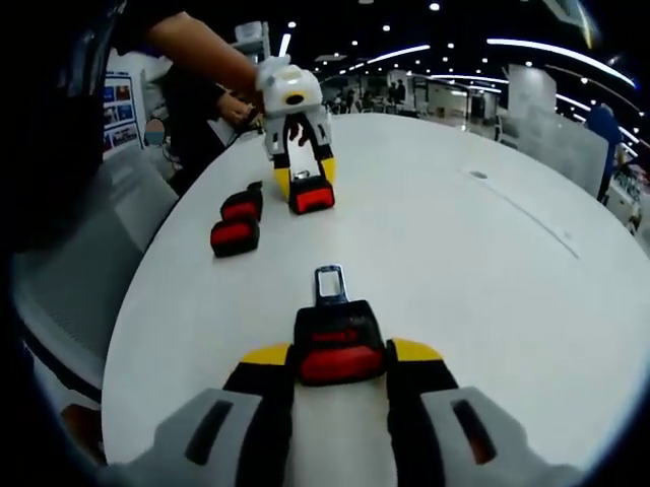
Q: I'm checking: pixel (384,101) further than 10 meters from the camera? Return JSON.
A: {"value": false}
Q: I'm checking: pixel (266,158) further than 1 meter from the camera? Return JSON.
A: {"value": false}
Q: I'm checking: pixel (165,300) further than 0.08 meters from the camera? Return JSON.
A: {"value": true}
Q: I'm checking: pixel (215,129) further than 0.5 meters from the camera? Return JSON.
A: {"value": true}
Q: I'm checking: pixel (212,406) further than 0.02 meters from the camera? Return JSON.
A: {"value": true}
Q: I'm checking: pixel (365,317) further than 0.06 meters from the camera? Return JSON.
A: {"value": true}
